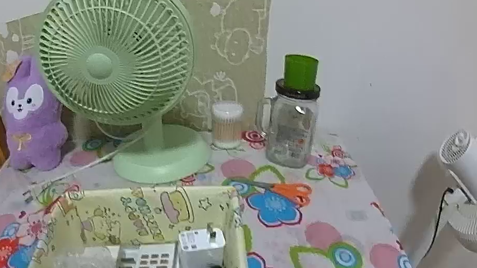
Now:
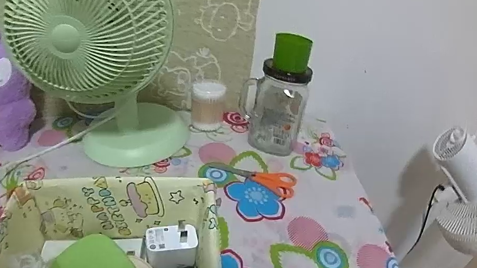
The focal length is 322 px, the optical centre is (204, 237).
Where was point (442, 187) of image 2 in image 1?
[451, 190]
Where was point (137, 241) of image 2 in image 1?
[170, 245]
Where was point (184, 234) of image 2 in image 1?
[213, 235]
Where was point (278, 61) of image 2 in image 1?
[288, 81]
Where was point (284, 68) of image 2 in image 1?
[294, 86]
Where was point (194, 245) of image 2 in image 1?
[222, 245]
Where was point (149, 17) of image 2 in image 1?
[173, 46]
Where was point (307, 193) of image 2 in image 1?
[322, 201]
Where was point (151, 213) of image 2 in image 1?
[182, 219]
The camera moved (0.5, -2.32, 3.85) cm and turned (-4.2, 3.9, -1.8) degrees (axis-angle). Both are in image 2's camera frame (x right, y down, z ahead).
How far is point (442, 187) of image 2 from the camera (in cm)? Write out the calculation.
Match in image 1: (451, 190)
Lens distortion: too large to triangulate
Depth by eye: about 54.9 cm
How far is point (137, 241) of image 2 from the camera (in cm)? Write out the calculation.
Match in image 1: (170, 245)
Lens distortion: small
Corrected for the turn = (170, 245) rotated by (4.2, -3.9, 1.8) degrees = (148, 220)
Parallax in y = 220 - 241 = -21 px
Pixels from centre = 220 - 237 = -17 px
Depth = (focal length * move down - pixels from centre * move ahead) / parallax = (322 * (-2.32) - (-17) * 3.85) / (-21) = (-747.04 - (-65.45)) / (-21) = -681.59 / (-21) = 32.5 cm
